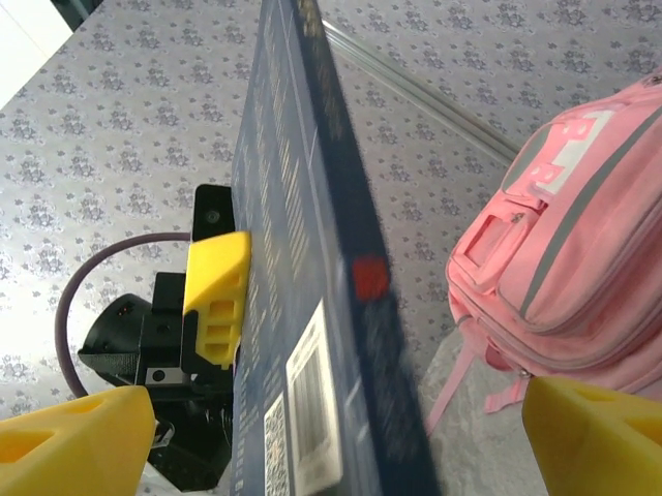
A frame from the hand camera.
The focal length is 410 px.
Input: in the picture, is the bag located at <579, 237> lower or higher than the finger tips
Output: Higher.
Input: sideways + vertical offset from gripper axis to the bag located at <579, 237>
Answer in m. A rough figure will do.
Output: Right by 0.20 m, down by 0.06 m.
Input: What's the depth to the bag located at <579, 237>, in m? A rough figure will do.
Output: 0.33 m.
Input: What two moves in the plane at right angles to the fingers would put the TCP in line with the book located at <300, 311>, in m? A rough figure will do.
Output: Left by 0.01 m, up by 0.02 m.
